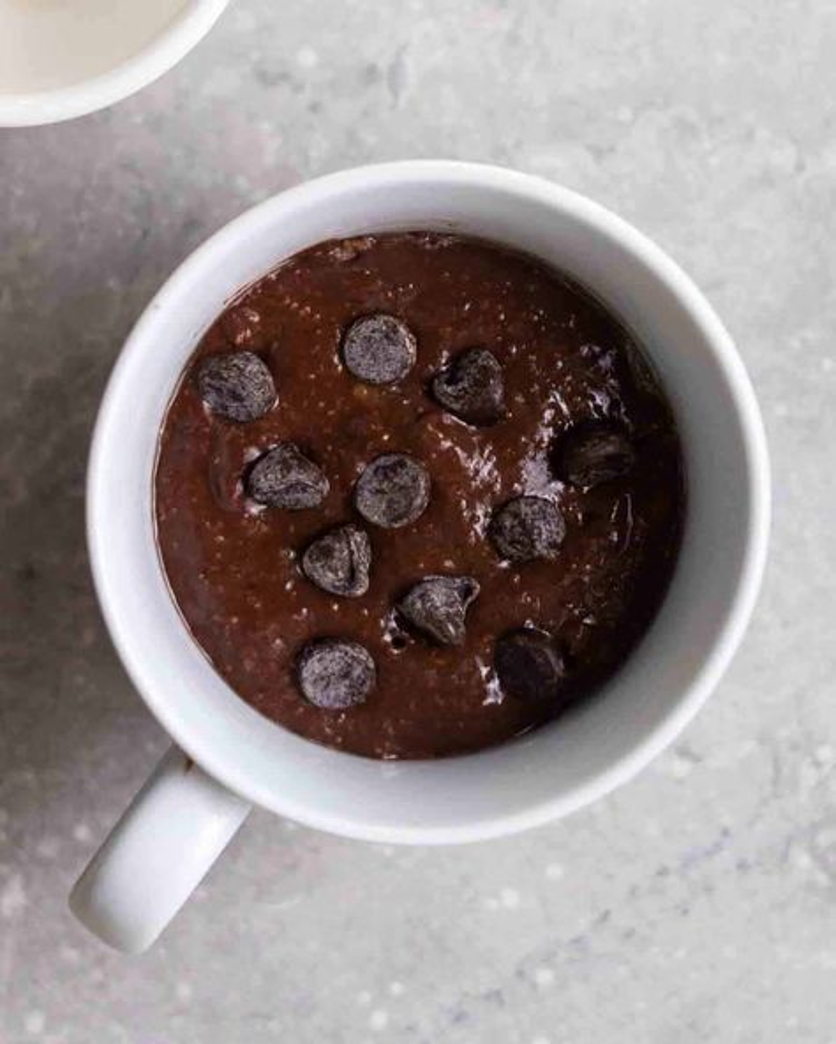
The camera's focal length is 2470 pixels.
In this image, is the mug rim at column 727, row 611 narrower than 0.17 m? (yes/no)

yes

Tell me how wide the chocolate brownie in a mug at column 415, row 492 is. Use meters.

0.072 m

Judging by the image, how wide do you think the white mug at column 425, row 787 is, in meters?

0.089 m

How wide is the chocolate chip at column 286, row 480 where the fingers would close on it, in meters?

0.011 m

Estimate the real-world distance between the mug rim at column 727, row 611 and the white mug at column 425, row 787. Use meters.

0.048 m

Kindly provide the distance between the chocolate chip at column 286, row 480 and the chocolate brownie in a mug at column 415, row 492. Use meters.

0.017 m

